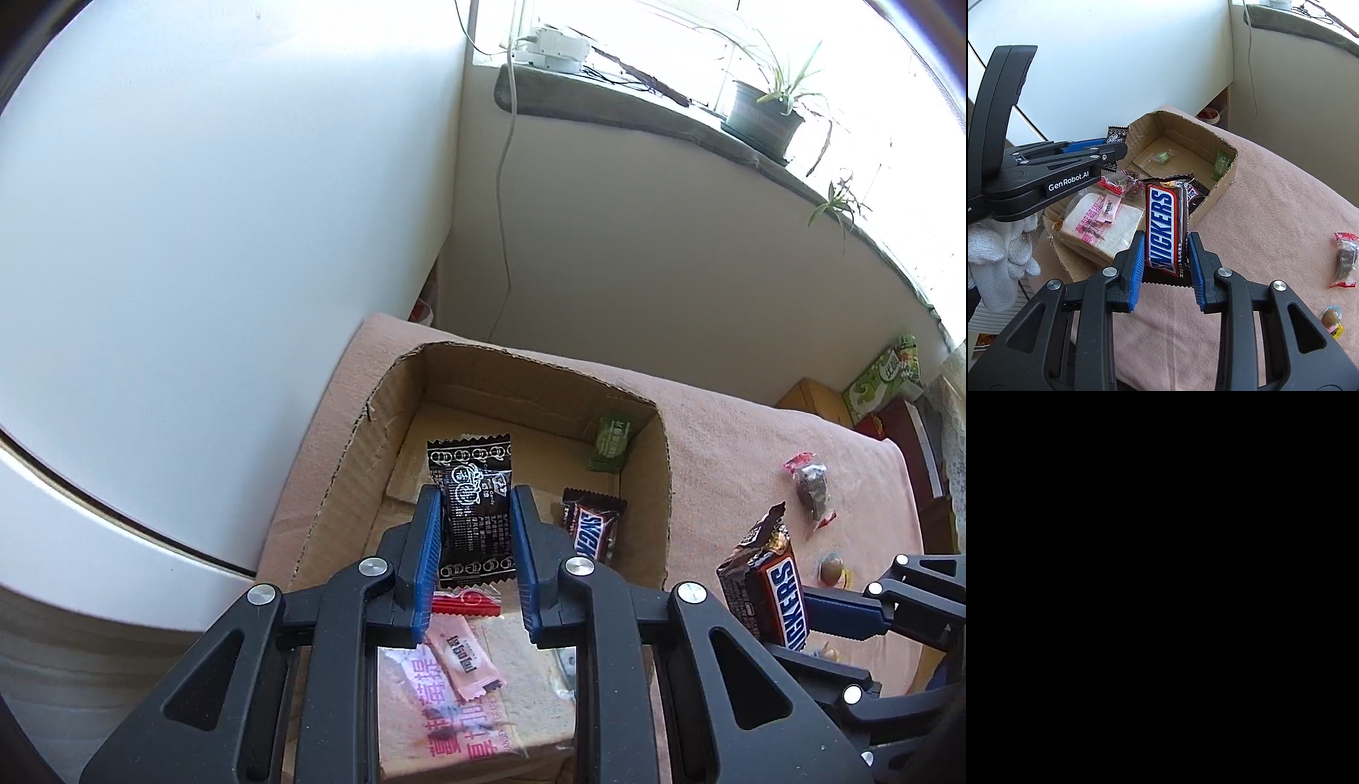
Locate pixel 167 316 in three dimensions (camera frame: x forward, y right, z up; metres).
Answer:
(0.105, -0.120, 0.033)

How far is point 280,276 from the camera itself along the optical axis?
182mm

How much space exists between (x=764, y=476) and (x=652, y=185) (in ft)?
1.53

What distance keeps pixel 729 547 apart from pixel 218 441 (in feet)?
1.14

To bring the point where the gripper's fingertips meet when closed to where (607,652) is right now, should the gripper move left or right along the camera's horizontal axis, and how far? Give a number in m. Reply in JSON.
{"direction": "right", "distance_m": 0.024}

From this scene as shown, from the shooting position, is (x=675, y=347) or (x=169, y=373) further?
(x=675, y=347)

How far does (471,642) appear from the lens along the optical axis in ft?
0.48

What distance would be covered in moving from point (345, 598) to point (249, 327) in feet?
0.51

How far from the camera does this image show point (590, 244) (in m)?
0.59

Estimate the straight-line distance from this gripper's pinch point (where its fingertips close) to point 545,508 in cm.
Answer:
11.3

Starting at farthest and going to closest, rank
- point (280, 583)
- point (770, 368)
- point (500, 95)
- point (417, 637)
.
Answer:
point (770, 368) > point (500, 95) > point (280, 583) > point (417, 637)

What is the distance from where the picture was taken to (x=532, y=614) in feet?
0.23

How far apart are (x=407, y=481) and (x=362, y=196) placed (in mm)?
220

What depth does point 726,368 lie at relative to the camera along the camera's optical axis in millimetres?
741

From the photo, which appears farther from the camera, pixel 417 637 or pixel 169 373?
pixel 169 373

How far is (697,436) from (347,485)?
0.27 metres

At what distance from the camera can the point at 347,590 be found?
7.0 cm

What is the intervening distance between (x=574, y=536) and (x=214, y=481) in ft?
0.66

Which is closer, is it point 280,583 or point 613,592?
point 613,592

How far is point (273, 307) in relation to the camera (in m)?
0.18

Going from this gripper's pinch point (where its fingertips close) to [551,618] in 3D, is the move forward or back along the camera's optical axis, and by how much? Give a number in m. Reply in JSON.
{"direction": "back", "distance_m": 0.063}

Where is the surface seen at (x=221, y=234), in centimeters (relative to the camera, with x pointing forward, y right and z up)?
(12.2, -11.2, 7.3)

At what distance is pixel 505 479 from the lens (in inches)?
4.71

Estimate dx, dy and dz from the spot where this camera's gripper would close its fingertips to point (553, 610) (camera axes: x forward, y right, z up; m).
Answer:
(-0.061, 0.017, -0.010)

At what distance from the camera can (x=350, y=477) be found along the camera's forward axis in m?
0.18

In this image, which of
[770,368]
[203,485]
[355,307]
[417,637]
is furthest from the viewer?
[770,368]

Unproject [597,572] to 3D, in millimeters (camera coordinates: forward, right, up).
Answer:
(75, 28, -39)
